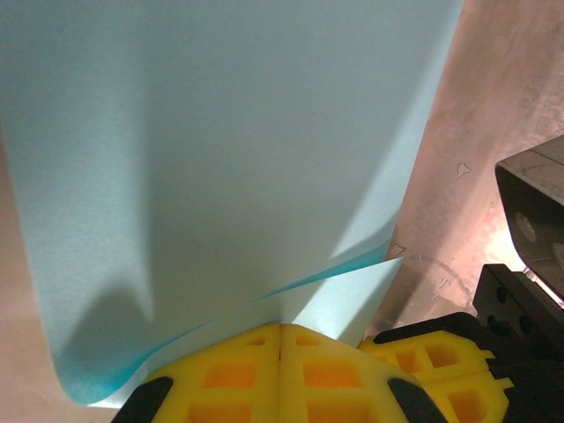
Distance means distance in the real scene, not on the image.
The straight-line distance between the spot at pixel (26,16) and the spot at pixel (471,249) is 23.4 cm.
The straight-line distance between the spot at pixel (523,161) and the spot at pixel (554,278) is 4.5 cm.
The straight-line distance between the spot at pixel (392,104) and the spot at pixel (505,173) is 4.1 cm.
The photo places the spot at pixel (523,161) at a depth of 9.9 cm.
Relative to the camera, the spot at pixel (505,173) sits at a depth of 10.3 cm.
